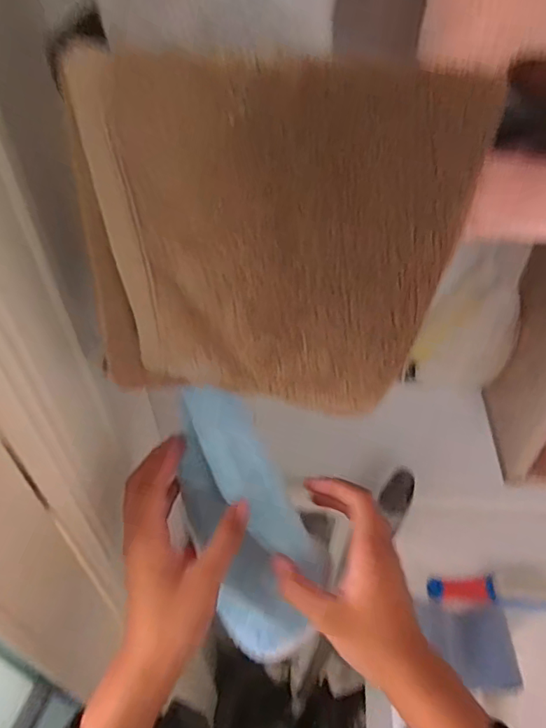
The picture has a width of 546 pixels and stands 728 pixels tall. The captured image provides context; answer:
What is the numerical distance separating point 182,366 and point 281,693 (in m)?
1.106

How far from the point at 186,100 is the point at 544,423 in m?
0.318

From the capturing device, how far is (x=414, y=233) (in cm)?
22.7

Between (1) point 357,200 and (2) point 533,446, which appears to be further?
(2) point 533,446

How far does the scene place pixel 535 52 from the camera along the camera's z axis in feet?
0.648

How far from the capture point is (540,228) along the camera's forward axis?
24.9 cm

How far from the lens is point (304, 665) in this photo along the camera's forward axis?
3.065 feet

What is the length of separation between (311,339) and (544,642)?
0.594 meters

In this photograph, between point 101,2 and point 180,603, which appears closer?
point 101,2

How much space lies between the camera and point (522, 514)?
2.216 ft

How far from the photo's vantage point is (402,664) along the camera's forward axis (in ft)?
1.061

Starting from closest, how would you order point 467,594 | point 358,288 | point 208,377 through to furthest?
1. point 358,288
2. point 208,377
3. point 467,594

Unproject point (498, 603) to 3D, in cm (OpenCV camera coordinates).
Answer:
(28.4, 30.2, 62.8)

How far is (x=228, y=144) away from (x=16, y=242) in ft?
0.432

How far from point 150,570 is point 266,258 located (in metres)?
0.220

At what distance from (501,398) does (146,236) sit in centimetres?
32.6

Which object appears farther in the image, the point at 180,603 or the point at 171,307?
the point at 180,603

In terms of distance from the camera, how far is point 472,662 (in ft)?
1.861

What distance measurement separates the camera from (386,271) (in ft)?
0.793

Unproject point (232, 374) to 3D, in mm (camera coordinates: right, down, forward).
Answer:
(-23, 6, 301)

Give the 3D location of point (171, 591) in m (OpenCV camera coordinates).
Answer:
(-0.065, 0.148, 0.337)

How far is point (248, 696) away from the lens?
116.7cm

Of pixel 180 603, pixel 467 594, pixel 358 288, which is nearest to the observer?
pixel 358 288
